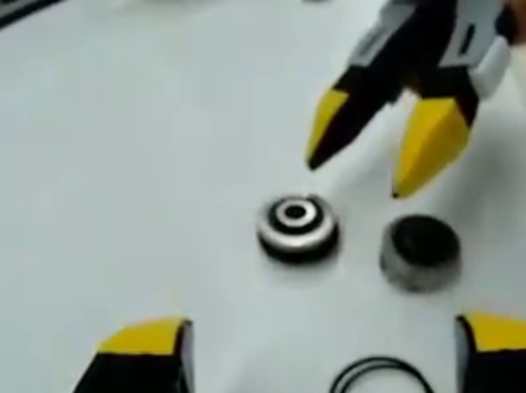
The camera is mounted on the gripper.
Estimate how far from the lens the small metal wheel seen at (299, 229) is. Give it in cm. about 18.9 cm
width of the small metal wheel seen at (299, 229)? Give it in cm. about 4.2 cm
